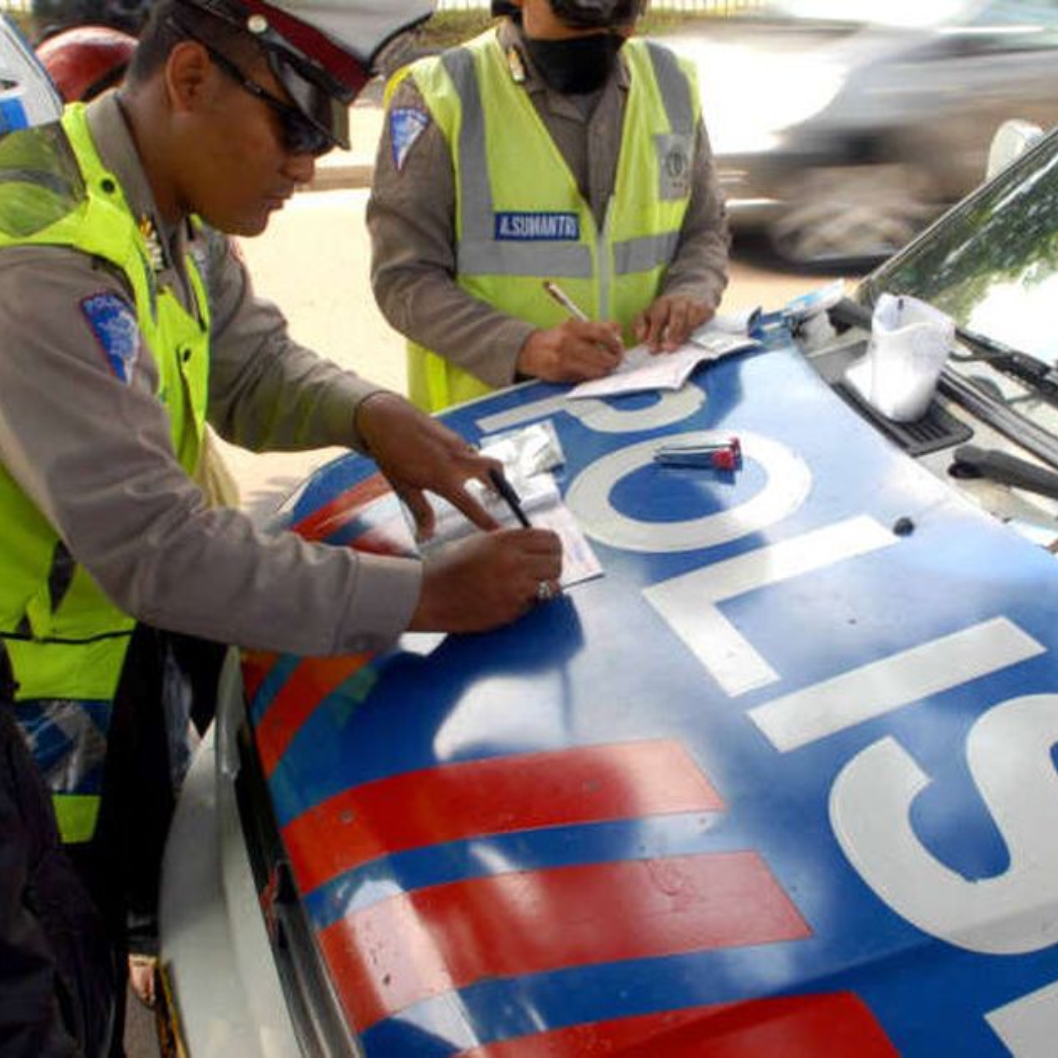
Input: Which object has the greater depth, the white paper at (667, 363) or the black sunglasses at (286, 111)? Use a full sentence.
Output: Measured from the camera, the farther of the white paper at (667, 363) and the black sunglasses at (286, 111) is the white paper.
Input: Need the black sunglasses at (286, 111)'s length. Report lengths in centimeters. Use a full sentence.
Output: Taking its longest dimension, the black sunglasses at (286, 111) measures about 18.2 cm.
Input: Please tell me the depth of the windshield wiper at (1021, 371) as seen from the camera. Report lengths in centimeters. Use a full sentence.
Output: The windshield wiper at (1021, 371) is at a depth of 175.4 cm.
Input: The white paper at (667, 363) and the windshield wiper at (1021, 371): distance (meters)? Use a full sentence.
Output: The windshield wiper at (1021, 371) lies at a distance from the white paper at (667, 363) of about 0.424 m.
